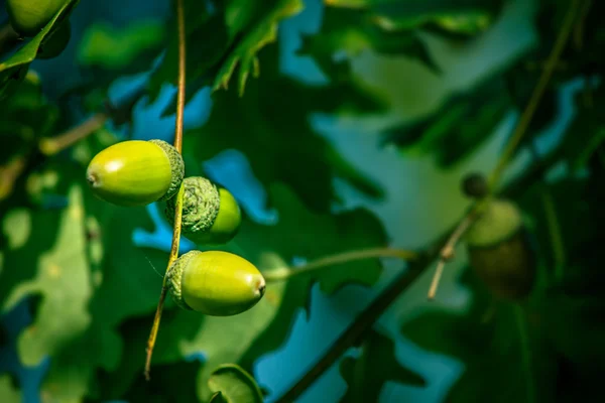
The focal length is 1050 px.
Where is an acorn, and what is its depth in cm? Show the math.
Position in the image: (502, 251)
Edges: (490, 200), (514, 299)
Size in the image = √((514 − 490)² + (299 − 200)²) = 102 px
True size ≈ 2.8 cm
Depth = focal length × true size ÷ size in the image = 1050 × 2.8 ÷ 102 = 28.8 cm
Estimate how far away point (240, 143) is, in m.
0.277
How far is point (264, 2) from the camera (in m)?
0.240
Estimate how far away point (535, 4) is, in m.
0.340
